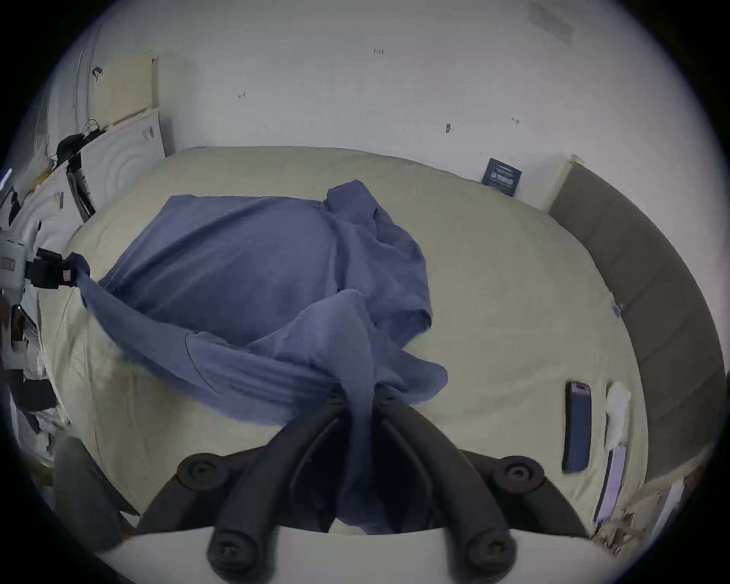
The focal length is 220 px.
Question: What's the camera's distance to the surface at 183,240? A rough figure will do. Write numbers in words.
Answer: twenty-six centimetres

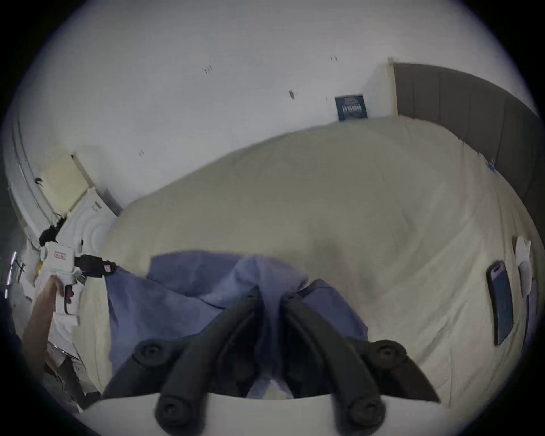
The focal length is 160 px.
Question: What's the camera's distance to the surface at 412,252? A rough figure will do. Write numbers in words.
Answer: eighteen centimetres

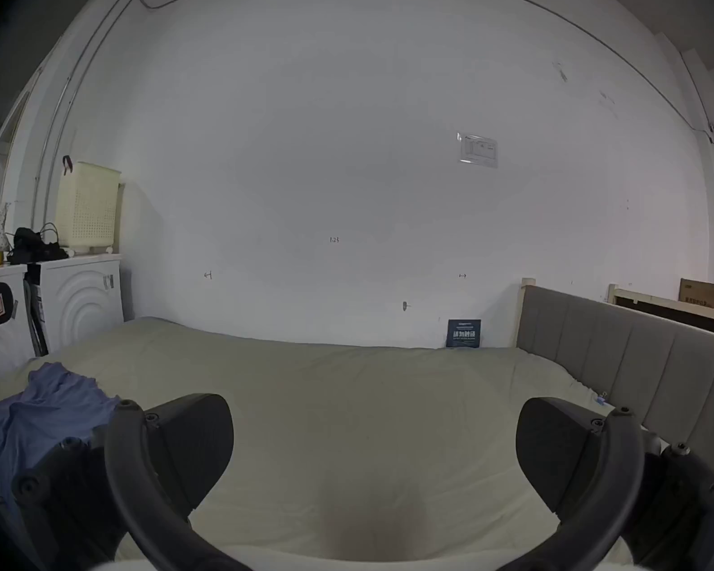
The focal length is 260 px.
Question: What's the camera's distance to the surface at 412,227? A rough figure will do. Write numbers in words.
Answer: one hundred eleven centimetres

